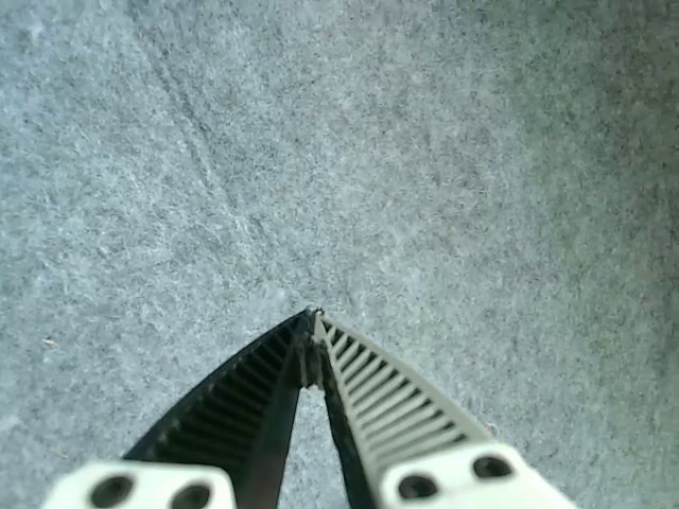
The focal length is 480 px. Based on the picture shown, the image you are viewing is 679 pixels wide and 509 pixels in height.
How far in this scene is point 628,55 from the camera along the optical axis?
0.826 feet

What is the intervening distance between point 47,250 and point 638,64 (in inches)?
11.47

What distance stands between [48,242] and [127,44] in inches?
2.84

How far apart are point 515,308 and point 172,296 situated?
16.3 cm

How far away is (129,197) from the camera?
16.9cm

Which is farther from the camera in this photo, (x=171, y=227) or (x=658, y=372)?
(x=658, y=372)

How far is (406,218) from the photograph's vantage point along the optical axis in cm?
21.1

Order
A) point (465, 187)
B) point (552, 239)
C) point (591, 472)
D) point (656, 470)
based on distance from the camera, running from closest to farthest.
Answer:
point (465, 187) < point (552, 239) < point (591, 472) < point (656, 470)

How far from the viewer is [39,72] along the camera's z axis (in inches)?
6.10

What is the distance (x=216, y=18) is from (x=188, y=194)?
0.211ft

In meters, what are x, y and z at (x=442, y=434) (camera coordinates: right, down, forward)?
(0.018, 0.031, 0.084)

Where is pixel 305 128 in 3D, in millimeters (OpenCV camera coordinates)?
(-13, -50, 189)

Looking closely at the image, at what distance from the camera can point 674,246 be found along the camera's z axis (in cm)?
28.1

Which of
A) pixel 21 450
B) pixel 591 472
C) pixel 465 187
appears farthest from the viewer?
pixel 591 472

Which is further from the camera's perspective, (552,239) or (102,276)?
(552,239)

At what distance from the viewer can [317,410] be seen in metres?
0.204

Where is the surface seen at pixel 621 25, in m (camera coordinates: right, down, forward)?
(0.146, -0.119, 0.248)

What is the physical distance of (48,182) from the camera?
159 mm

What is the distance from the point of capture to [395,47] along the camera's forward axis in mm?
201

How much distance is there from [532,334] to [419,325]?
0.069 meters

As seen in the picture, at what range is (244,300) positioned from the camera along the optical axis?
18.7 centimetres

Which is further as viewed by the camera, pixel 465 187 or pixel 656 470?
pixel 656 470

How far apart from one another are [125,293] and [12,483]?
0.075 m
